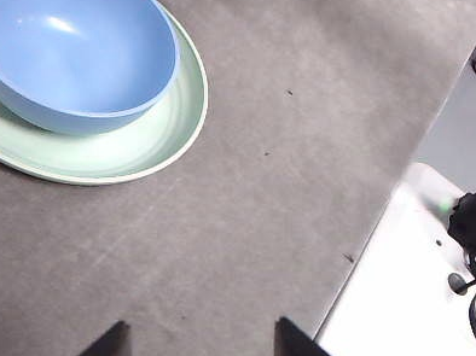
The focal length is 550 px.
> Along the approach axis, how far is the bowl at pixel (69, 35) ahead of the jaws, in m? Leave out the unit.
0.323
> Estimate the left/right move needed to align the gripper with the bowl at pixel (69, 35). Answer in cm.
10.2 to the left
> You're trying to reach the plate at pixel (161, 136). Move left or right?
left
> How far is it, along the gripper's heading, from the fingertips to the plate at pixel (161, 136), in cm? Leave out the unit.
29.4
